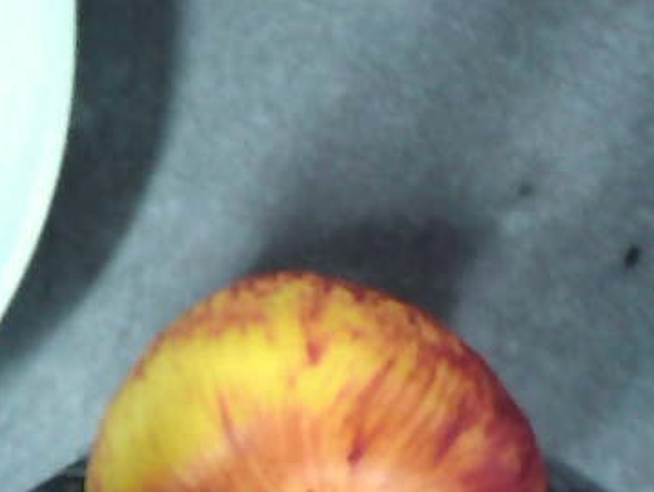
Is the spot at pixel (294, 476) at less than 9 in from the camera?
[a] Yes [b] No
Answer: a
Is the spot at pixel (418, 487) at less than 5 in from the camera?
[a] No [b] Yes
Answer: b
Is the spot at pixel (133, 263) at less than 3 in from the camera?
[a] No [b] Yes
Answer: a
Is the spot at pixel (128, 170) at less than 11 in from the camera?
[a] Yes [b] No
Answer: a
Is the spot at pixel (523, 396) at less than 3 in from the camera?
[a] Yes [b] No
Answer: b
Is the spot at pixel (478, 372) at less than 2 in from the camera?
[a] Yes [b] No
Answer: b
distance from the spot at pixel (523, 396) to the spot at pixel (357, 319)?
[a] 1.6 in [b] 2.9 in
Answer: b
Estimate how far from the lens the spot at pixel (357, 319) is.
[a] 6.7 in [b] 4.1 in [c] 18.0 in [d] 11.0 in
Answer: b
